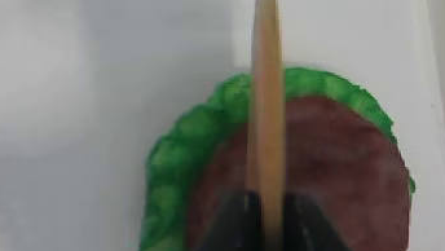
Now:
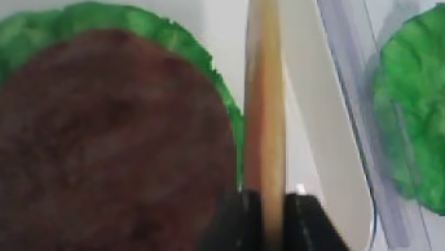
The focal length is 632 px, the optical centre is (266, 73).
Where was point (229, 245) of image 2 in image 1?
on the gripper
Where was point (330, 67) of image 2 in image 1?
out of view
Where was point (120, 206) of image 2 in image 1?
out of view
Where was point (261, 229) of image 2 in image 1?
on the gripper
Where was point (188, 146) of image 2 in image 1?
[373, 206]
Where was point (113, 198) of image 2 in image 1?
hidden
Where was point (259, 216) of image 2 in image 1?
on the gripper
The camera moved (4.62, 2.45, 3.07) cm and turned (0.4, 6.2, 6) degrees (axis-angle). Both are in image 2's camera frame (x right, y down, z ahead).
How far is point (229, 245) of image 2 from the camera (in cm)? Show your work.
Same point in image 1: it moves with the camera, so can't triangulate
Depth by eye: about 9.4 cm
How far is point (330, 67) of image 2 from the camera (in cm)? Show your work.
Same point in image 1: out of view, so can't triangulate
Depth by eye: about 27.2 cm
